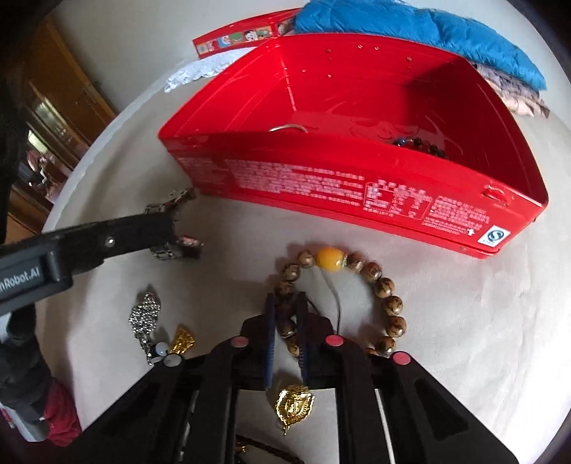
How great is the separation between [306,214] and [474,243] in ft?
0.37

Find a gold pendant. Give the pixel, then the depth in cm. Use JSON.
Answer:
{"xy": [294, 407], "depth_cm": 9.1}

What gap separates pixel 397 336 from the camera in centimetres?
9.8

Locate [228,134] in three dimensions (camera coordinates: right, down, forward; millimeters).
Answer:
(-29, -56, 100)

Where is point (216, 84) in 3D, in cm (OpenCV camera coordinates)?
(-6.2, -14.4, 15.3)

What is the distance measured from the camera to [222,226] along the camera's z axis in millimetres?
158

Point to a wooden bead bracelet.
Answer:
(389,303)

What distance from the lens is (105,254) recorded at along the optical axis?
0.256ft

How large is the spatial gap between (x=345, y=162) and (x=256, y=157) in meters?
0.05

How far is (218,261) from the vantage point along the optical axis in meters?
0.15

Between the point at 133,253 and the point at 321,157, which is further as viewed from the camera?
the point at 133,253

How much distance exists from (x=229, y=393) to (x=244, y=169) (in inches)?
4.49

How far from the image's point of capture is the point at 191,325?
0.13 metres

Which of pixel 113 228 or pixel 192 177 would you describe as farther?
pixel 192 177

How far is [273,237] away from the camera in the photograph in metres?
0.14

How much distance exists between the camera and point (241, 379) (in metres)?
0.06

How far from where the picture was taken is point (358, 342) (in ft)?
0.35

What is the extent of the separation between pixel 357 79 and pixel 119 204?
0.34 metres

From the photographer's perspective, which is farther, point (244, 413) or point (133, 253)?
point (133, 253)
